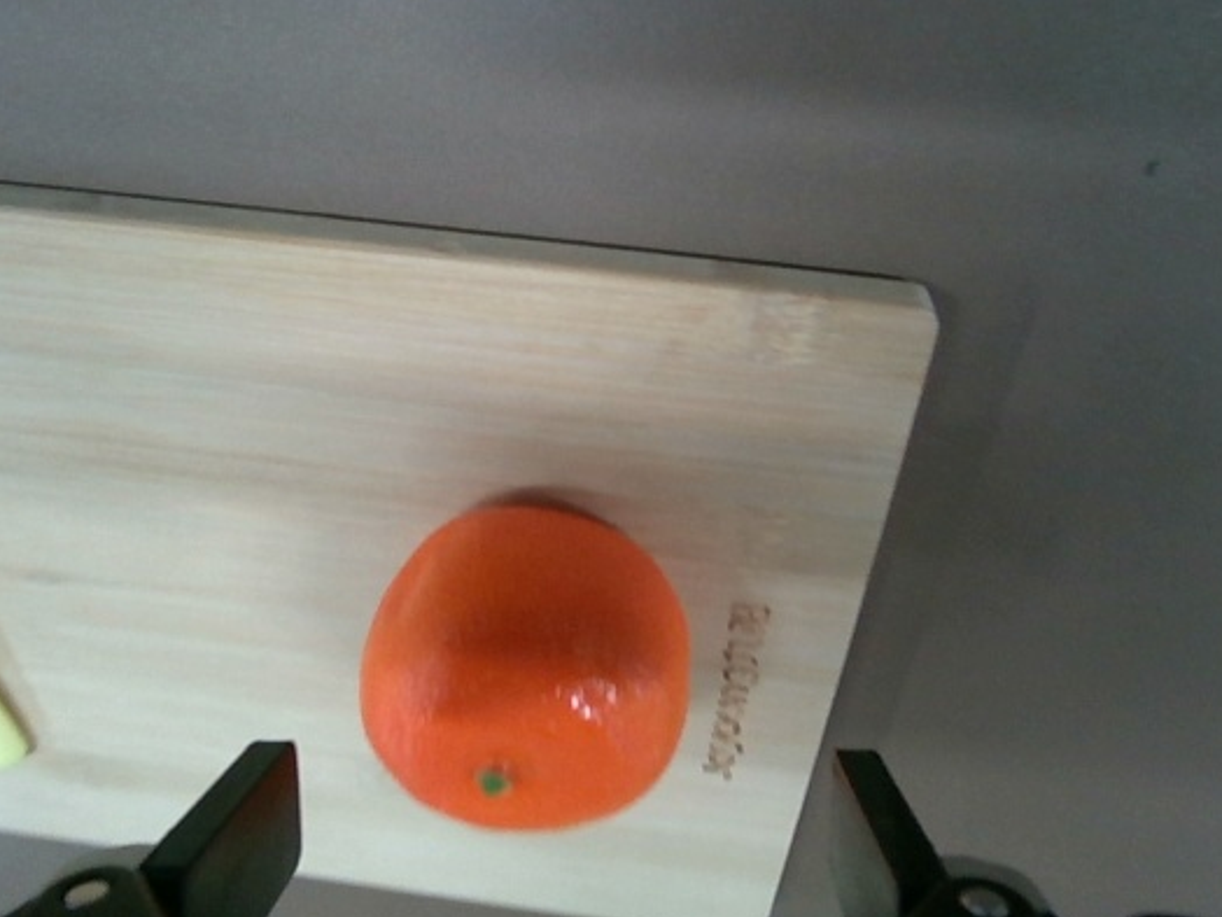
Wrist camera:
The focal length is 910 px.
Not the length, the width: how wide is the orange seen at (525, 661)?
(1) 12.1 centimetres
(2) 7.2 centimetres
2
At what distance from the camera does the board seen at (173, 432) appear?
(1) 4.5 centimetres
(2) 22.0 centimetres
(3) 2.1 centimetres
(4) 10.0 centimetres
2
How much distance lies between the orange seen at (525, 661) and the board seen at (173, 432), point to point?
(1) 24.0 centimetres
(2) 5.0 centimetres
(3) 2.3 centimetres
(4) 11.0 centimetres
4
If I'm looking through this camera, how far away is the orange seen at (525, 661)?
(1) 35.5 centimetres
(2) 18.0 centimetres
2
